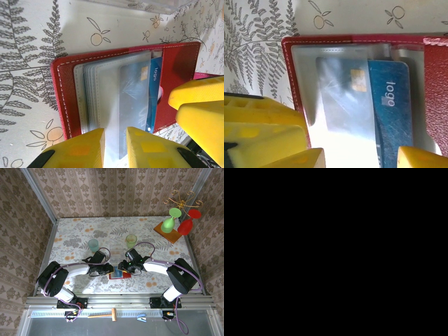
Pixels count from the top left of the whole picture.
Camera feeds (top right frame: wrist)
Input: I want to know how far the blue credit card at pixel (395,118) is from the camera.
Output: Approximately 10.2cm
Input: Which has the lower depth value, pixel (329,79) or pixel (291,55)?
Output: Pixel (329,79)
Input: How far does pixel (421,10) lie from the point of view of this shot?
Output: Approximately 8.9cm
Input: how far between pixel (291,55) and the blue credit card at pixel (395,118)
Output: Approximately 8.0cm
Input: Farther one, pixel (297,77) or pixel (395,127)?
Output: Pixel (297,77)
